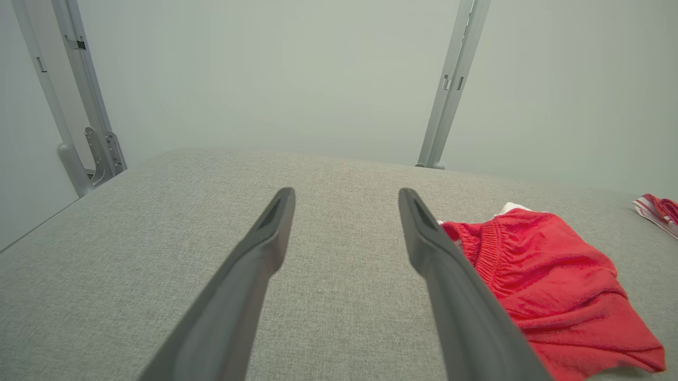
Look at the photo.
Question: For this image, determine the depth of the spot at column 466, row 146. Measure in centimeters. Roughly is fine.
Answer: 73 cm.

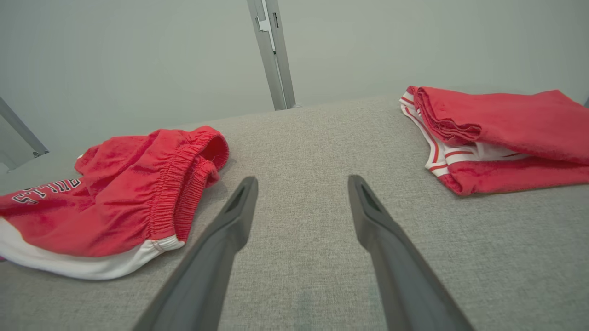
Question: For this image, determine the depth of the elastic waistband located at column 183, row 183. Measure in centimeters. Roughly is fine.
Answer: 21 cm.

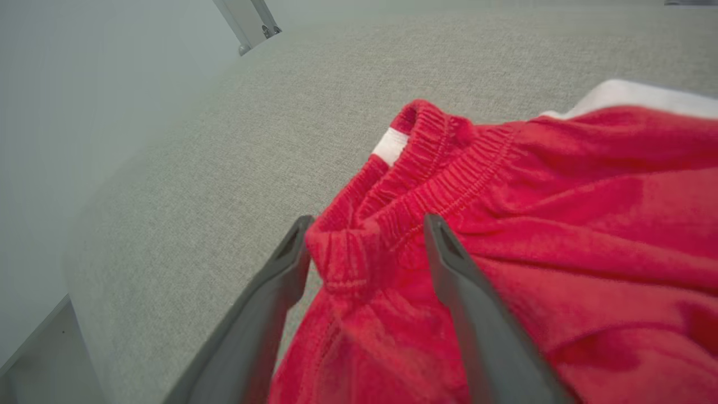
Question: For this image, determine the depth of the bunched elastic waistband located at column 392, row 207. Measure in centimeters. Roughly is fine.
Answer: 12 cm.

